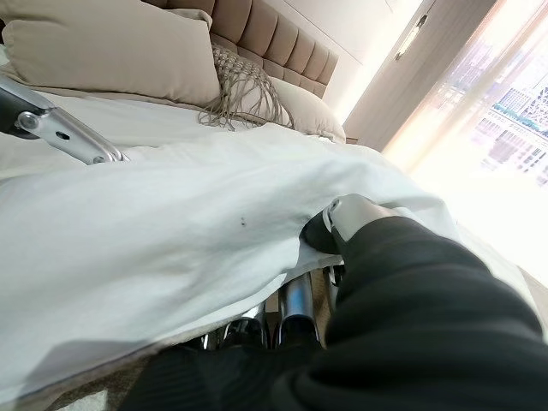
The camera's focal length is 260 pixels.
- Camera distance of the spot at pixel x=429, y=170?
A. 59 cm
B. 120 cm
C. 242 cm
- C
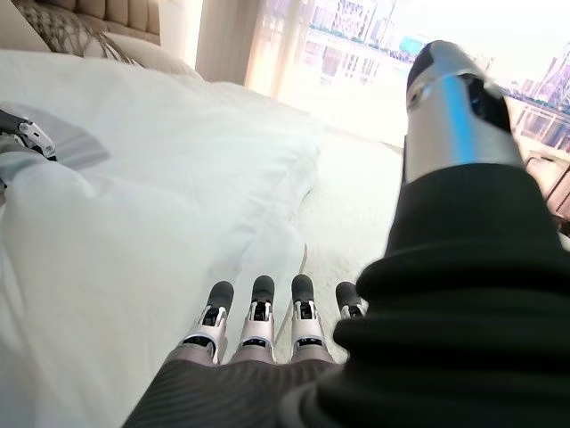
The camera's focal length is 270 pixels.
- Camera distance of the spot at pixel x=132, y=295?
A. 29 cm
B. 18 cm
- B
